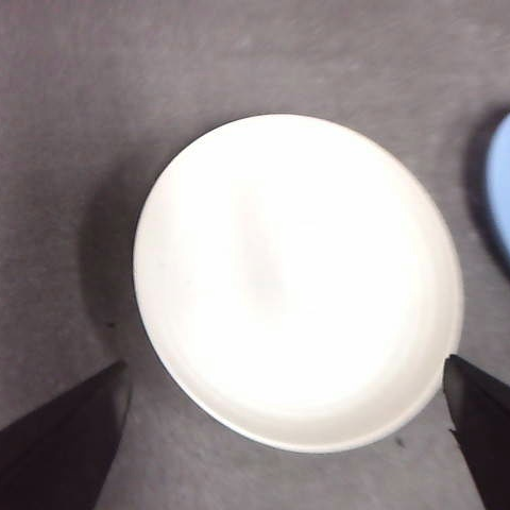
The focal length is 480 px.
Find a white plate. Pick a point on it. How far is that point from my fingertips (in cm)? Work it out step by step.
Where the fingertips would meet: at (293, 371), depth ≈ 12.3 cm
White plate: at (296, 282), depth ≈ 30.7 cm
Ahead = object depth − fingertip depth = 30.7 − 12.3 = 18.4 cm
Right of the fingertips ≈ 0.4 cm
Down from the fingertips ≈ -1.3 cm
Distance = √(ahead² + right² + down²) = √(18.4² + 0.4² + (-1.3)²) = 18.5 cm
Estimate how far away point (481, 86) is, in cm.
41.8
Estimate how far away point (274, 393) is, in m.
0.28
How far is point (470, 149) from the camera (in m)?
0.39
